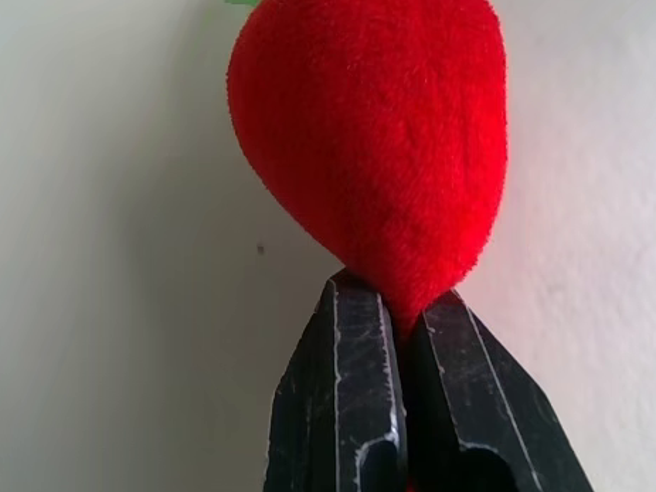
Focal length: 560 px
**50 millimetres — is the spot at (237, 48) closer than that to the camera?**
nope

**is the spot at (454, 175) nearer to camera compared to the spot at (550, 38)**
yep

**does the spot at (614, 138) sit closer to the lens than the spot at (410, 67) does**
nope

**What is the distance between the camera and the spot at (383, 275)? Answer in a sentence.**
It's about 78 millimetres away.

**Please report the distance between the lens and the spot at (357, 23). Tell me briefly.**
About 78 millimetres.

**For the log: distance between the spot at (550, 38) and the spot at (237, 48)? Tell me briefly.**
About 72 millimetres, straight-line.

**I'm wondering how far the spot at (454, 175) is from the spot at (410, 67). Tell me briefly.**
Just about 17 millimetres.

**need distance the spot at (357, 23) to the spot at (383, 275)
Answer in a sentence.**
It's about 36 millimetres.

